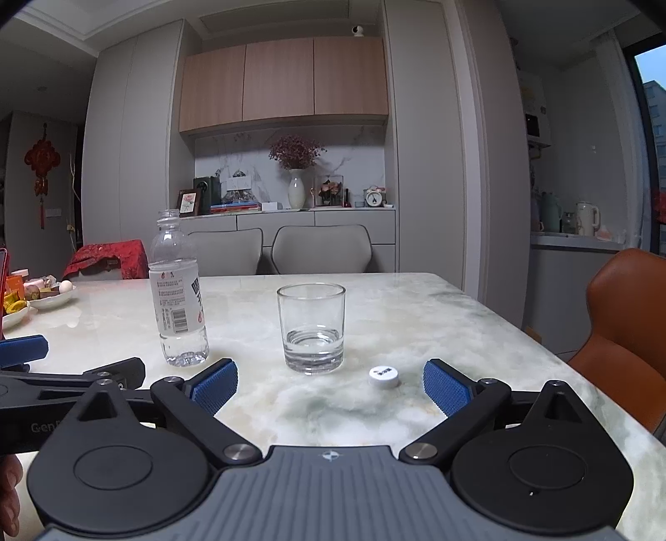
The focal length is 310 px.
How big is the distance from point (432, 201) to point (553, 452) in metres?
1.622

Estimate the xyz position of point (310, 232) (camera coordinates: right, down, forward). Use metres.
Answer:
(-0.101, -0.256, 1.430)

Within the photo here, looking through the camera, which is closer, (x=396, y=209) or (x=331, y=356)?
(x=331, y=356)

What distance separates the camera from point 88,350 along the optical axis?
34.4 cm

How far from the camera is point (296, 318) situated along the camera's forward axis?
0.304m

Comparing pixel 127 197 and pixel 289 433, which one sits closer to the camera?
pixel 289 433

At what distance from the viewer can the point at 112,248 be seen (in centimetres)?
120.5

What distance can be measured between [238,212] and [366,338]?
4.497ft

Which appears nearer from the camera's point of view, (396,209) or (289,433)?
(289,433)

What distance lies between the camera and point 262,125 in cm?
166.8

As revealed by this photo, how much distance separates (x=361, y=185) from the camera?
1832 mm

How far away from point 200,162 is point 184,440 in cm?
209.2

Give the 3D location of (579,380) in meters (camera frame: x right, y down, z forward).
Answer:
(0.263, 0.098, 0.242)

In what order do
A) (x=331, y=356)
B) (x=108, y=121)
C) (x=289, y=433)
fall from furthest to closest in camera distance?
(x=108, y=121) > (x=331, y=356) > (x=289, y=433)

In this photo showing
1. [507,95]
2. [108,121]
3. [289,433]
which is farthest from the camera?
[108,121]

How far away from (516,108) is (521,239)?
67.0 cm

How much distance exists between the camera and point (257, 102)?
149.3 centimetres

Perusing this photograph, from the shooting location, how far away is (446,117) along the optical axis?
4.621 feet

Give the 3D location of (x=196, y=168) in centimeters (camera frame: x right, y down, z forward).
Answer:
(-88.3, -77.9, 179.0)

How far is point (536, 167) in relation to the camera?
171.8 cm

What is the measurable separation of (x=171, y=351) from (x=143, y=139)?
1.726m

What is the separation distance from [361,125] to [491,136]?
2.748 ft

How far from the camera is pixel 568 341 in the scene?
156.1 centimetres
